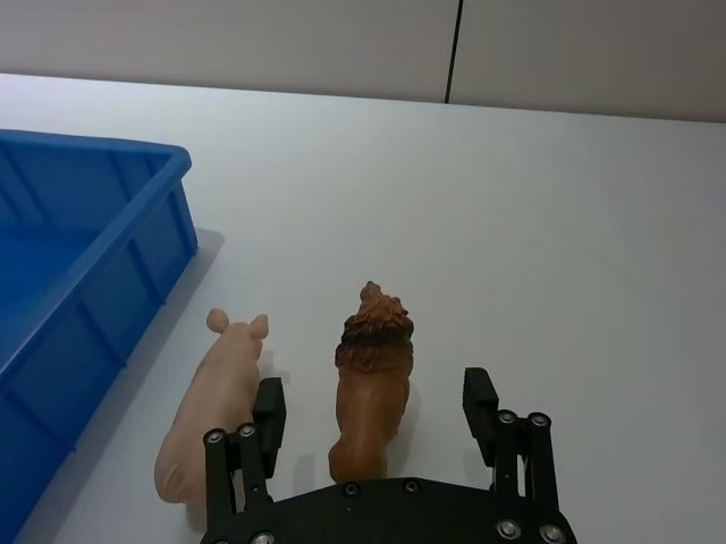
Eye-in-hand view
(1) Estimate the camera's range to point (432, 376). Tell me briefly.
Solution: Roughly 9.6 inches.
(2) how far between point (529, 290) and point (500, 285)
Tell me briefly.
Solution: Roughly 0.7 inches.
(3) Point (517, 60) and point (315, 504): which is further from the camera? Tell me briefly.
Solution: Looks like point (517, 60).
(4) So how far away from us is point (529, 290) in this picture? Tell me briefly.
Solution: I'd say 11.6 inches.
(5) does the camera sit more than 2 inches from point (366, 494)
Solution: Yes.
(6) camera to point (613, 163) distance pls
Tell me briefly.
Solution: Point (613, 163) sits about 16.3 inches away.
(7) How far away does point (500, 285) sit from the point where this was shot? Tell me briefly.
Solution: Roughly 11.7 inches from the viewpoint.
